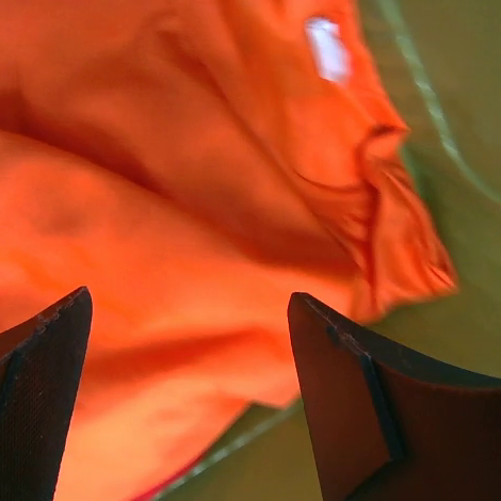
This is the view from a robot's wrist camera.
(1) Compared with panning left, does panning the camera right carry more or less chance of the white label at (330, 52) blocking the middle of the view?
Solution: more
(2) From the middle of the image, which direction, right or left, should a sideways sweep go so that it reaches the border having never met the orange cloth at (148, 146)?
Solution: right
